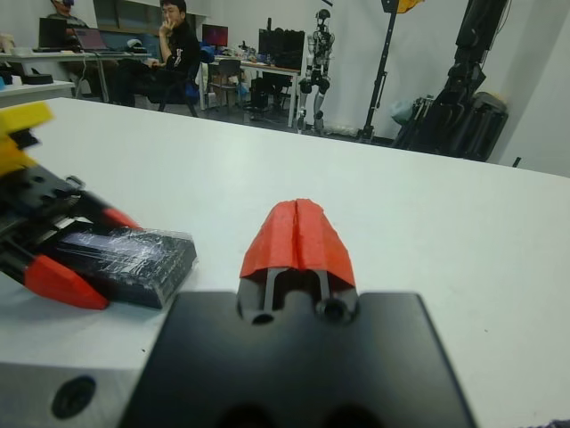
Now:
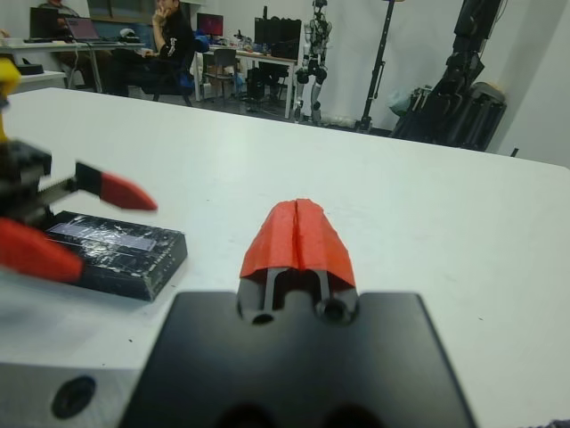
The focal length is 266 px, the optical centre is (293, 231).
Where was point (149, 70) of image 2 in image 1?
[155, 80]
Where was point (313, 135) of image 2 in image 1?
[315, 144]
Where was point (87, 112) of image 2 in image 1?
[97, 122]
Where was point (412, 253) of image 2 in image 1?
[417, 264]
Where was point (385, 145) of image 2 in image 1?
[388, 156]
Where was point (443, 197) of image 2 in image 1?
[446, 208]
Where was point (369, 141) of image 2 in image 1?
[370, 150]
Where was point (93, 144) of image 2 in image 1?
[102, 154]
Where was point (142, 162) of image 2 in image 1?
[150, 172]
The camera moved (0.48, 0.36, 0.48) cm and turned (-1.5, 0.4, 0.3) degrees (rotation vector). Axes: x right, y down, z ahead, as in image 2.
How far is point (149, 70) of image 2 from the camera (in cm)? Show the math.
Match in image 1: (155, 80)
Lens distortion: small
With the camera's turn undone = (155, 80) rotated by (1.5, -0.4, -0.3) degrees = (150, 71)
Shift in x = 150 - 149 = 1 px, too small to triangulate
Depth ≈ 223.3 cm
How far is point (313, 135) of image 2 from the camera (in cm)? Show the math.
Match in image 1: (315, 144)
Lens distortion: small
With the camera's turn undone = (315, 144) rotated by (1.5, -0.4, -0.3) degrees = (313, 136)
Shift in y = 136 - 135 = 1 px, too small to triangulate
Depth ≈ 59.7 cm
